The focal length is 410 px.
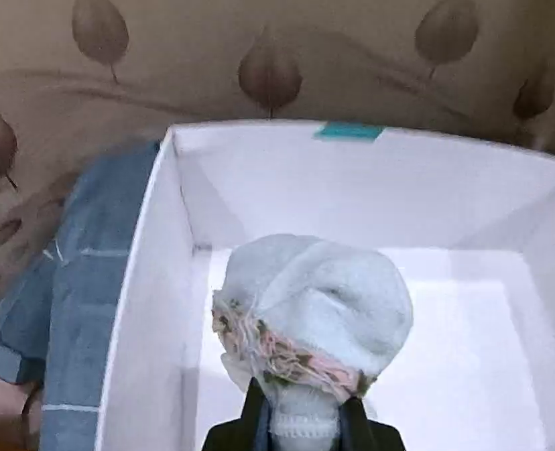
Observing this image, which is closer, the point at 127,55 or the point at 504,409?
the point at 504,409

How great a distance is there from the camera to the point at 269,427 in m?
0.10

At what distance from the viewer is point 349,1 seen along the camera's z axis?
0.29m

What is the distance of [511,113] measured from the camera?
1.316 ft

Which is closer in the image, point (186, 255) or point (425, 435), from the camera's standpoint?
point (425, 435)

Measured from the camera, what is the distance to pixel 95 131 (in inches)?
15.43

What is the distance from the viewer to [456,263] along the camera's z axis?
0.32 meters

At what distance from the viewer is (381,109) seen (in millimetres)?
397

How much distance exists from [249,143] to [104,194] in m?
0.18

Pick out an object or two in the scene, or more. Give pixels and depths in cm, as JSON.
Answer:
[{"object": "blue cloth", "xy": [74, 285], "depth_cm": 29.1}, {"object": "beige curtain", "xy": [268, 18], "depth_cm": 31.3}]

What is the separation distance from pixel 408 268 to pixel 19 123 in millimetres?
383

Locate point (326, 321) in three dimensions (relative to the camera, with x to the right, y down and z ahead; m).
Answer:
(0.013, 0.026, 0.110)

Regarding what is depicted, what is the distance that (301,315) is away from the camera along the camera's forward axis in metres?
0.11

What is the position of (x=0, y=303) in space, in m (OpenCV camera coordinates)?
(-0.332, 0.080, 0.407)

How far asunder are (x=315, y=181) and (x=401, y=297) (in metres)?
0.14

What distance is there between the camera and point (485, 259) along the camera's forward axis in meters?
0.32

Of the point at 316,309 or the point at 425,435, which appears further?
the point at 425,435

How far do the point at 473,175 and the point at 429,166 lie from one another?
0.04m
